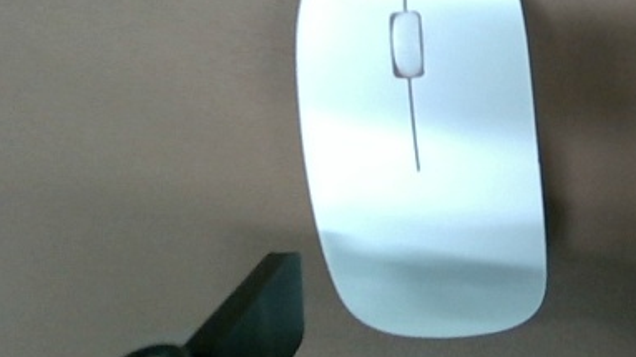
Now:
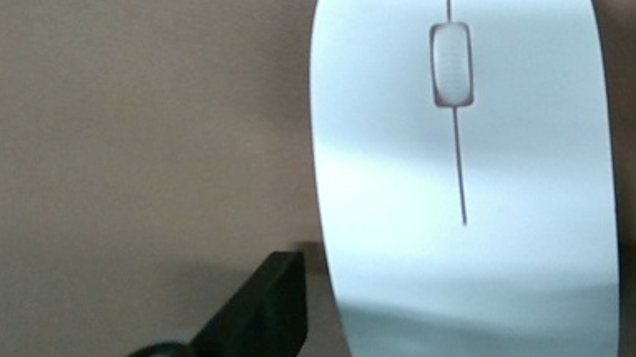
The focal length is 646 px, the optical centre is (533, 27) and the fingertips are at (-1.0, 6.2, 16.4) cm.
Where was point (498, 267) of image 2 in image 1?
[445, 207]
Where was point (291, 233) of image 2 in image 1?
[285, 184]
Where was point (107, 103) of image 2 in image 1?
[134, 79]
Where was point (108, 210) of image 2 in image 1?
[136, 166]
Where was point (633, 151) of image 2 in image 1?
[558, 119]
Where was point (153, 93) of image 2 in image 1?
[171, 70]
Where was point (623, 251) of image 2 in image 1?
[548, 198]
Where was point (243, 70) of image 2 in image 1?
[244, 51]
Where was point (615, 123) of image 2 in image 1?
[544, 96]
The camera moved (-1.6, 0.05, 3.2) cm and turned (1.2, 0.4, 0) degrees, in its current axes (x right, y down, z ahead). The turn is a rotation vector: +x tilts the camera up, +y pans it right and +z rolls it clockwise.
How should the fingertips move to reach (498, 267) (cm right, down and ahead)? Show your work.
In image 1: (445, 207)
Lens distortion: small
Corrected for the turn = (445, 207) rotated by (-1.2, -0.4, 0) degrees = (440, 222)
Parallax in x = 440 - 498 = -58 px
Pixels from centre = 440 - 533 = -93 px
Depth = (focal length × move right - pixels from centre × move ahead) / parallax = (646 × (-1.6) - (-93) × 3.2) / (-58) = (-1033.6 - (-297.6)) / (-58) = -736 / (-58) = 12.7 cm
Right of the camera = (x - centre x) × depth / focal length = (498 - 533) × 12.7 / 646 = -0.7 cm
Down from the camera = (y - centre y) × depth / focal length = (267 - 27) × 12.7 / 646 = 4.7 cm
Offset = (right, down, depth) - fingertips = (-0.7, 4.7, 12.7) - (-1.0, 6.2, 16.4) = (0.3, -1.5, -3.7) cm
Between the fingers? no
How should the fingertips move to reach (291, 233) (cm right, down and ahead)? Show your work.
In image 1: (285, 184)
Lens distortion: small
Corrected for the turn = (285, 184) rotated by (-1.2, -0.4, 0) degrees = (278, 199)
Parallax in y = 199 - 233 = -34 px
Pixels from centre = 199 - 27 = 172 px
Depth = (focal length × move down - pixels from centre × move ahead) / parallax = (646 × 0.05 - 172 × 3.2) / (-34) = (32.3 - 550.4) / (-34) = -518.1 / (-34) = 15.2 cm
Right of the camera = (x - centre x) × depth / focal length = (291 - 533) × 15.2 / 646 = -5.7 cm
Down from the camera = (y - centre y) × depth / focal length = (233 - 27) × 15.2 / 646 = 4.8 cm
Offset = (right, down, depth) - fingertips = (-5.7, 4.8, 15.2) - (-1.0, 6.2, 16.4) = (-4.7, -1.4, -1.2) cm
Between the fingers? maybe
